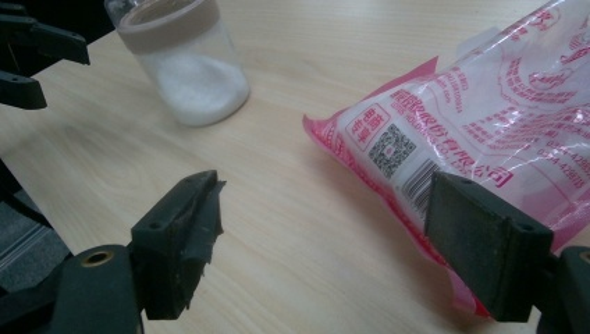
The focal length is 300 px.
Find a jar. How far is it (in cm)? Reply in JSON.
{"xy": [184, 63], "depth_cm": 23.3}
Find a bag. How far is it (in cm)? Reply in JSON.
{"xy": [487, 118], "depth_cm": 14.6}
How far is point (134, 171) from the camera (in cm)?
26.0
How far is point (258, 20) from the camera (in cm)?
42.0
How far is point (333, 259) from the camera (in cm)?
16.6
